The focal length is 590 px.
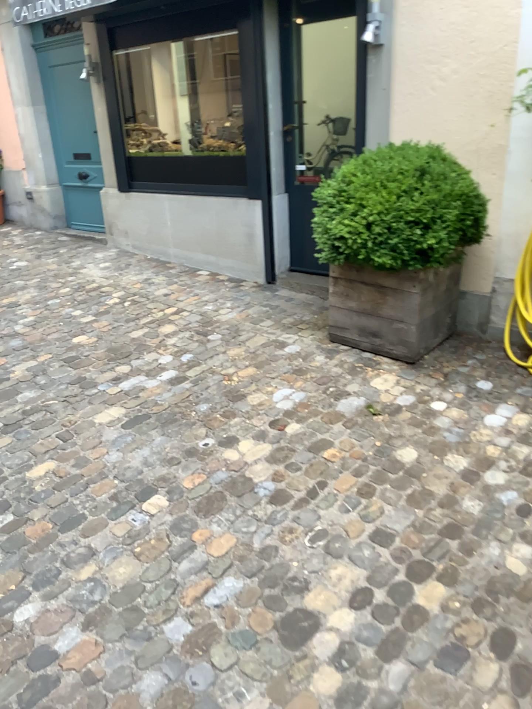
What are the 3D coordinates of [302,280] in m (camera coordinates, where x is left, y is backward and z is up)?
(-0.30, -4.68, 0.53)

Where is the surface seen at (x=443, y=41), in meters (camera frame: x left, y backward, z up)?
(-1.01, -3.30, 1.72)

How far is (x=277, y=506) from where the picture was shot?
2230 mm

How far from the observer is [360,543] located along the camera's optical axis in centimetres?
205

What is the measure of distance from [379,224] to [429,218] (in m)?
0.25

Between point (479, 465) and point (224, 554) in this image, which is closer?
point (224, 554)

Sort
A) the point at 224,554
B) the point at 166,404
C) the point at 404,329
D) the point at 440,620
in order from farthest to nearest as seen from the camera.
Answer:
the point at 404,329
the point at 166,404
the point at 224,554
the point at 440,620

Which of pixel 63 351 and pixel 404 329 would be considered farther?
pixel 63 351

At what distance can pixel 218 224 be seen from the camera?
4.80 metres

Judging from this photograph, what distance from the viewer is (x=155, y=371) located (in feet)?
10.8

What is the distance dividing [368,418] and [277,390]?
52 centimetres

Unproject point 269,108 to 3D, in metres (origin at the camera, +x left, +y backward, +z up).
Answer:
(-0.03, -4.29, 1.75)

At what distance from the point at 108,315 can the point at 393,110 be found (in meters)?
2.30

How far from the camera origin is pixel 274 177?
4438 millimetres

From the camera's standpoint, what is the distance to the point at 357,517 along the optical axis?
2168 mm

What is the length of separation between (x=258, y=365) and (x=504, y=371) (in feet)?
4.49

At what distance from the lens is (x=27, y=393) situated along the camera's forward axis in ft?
10.1

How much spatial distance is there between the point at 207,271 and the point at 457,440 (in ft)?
9.47

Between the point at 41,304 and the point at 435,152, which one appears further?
the point at 41,304

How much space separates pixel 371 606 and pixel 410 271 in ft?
5.99

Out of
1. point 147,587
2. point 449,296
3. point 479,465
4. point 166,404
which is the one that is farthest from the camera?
point 449,296

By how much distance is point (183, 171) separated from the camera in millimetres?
4965

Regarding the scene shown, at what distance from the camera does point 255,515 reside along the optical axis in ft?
7.18
